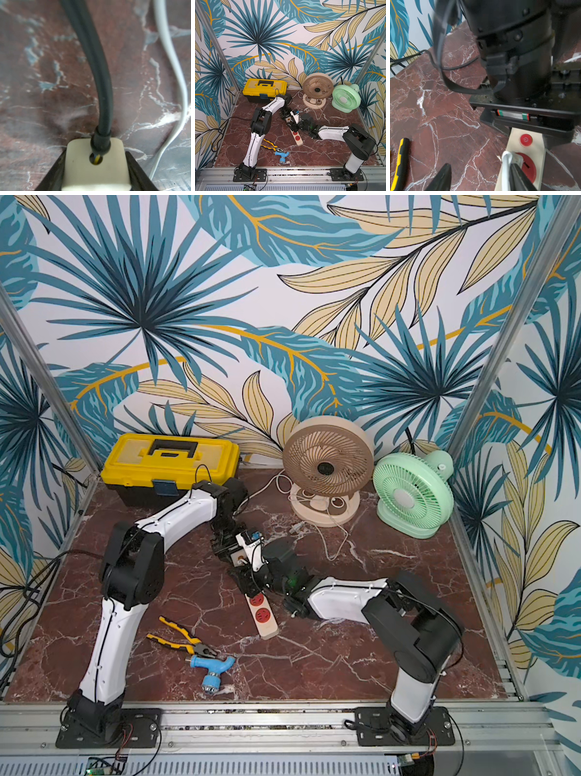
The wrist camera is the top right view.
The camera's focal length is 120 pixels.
The red button at (526, 139) measures 16 mm across.
The camera is separated from the red button at (526, 139) by 158 mm.
